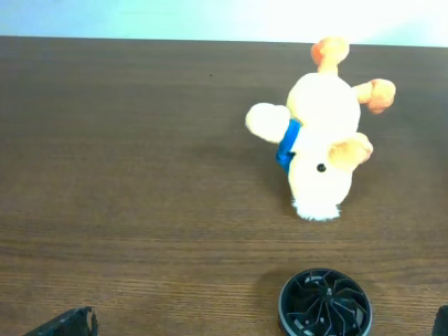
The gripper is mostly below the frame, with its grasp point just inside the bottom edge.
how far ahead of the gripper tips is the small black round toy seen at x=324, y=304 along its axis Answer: 8.1cm
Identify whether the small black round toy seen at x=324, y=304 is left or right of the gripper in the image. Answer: Right
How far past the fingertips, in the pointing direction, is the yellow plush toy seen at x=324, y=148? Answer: 18.6cm
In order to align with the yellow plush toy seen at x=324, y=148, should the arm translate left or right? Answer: Right
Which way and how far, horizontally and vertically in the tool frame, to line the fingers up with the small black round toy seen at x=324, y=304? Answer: Right by 3.3cm / down by 6.6cm
